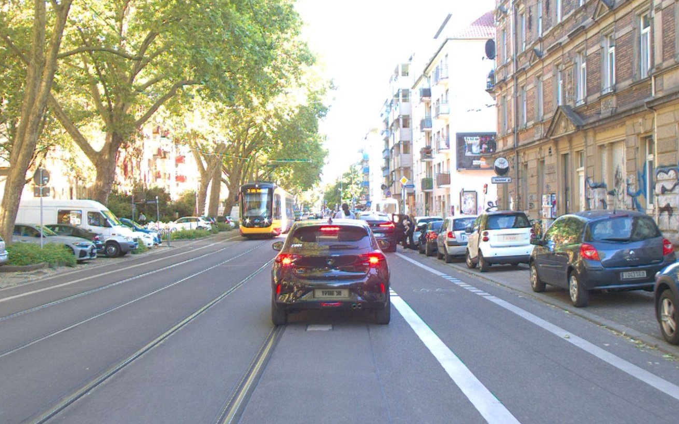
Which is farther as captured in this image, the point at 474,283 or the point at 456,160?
the point at 456,160

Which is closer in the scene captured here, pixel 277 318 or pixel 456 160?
pixel 277 318

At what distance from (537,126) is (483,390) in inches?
1332

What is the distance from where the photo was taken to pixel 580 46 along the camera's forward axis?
1314 inches

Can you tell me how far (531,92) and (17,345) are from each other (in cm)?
3441

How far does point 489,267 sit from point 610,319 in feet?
34.1

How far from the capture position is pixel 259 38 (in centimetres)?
3560

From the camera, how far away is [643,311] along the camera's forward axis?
1271 cm

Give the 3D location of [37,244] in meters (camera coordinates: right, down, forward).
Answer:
(-10.68, 1.10, 29.85)

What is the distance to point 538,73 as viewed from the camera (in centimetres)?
3989

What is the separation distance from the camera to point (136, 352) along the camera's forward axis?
9696 millimetres

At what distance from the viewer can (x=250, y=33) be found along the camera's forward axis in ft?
99.2

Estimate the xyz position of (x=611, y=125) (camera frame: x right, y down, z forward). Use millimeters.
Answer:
(9885, -2980, 30396)

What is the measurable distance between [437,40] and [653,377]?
7237 centimetres

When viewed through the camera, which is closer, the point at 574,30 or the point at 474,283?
the point at 474,283

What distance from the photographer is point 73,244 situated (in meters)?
32.0

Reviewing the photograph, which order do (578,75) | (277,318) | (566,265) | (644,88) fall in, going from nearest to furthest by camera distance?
(277,318) → (566,265) → (644,88) → (578,75)

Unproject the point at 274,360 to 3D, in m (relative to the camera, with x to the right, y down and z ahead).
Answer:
(-0.68, 1.50, 8.90)

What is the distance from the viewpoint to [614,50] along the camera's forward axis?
3010 cm

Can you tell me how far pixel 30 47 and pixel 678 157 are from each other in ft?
77.8

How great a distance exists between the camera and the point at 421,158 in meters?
76.0

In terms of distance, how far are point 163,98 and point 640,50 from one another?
3111cm

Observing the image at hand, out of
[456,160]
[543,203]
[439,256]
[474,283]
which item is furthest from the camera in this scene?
[456,160]
